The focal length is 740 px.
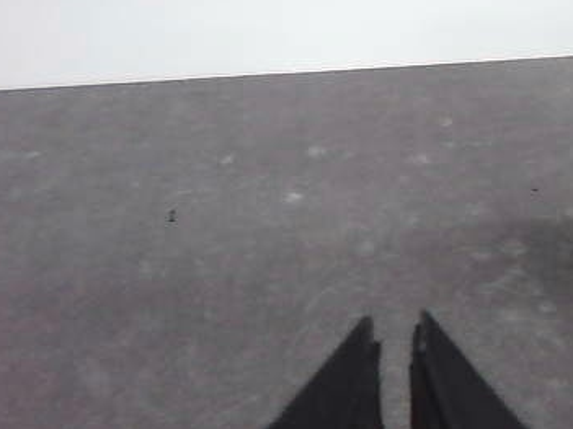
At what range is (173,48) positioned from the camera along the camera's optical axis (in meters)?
0.72

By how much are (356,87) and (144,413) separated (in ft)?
1.38

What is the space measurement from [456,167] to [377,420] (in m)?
0.43

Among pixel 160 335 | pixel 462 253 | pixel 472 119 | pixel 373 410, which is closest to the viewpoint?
pixel 373 410

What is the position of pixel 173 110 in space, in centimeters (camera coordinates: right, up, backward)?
(-9.7, 9.1, -66.1)

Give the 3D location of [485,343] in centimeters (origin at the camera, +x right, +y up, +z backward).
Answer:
(9.4, -6.2, -34.8)

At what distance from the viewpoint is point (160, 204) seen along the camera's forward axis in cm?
50.4

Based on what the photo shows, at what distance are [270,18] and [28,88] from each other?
23.6 cm

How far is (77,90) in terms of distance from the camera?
72.5 centimetres

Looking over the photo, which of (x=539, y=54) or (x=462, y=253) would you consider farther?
(x=539, y=54)

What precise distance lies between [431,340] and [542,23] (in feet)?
2.21

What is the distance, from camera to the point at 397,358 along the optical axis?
34.6 cm

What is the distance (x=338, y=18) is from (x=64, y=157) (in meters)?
0.29

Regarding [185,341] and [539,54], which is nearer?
[185,341]

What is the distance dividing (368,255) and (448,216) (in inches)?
2.60

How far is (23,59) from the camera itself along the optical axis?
731 mm

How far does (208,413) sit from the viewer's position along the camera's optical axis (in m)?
0.33

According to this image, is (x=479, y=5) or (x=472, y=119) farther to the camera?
(x=479, y=5)

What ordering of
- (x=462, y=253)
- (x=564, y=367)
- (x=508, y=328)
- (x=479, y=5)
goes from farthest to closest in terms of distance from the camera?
(x=479, y=5) > (x=462, y=253) > (x=508, y=328) > (x=564, y=367)

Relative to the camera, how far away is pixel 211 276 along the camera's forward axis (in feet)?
1.39

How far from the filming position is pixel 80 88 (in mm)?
729

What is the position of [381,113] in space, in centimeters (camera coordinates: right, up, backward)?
(8.0, 8.6, -62.3)

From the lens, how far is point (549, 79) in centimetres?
67.0
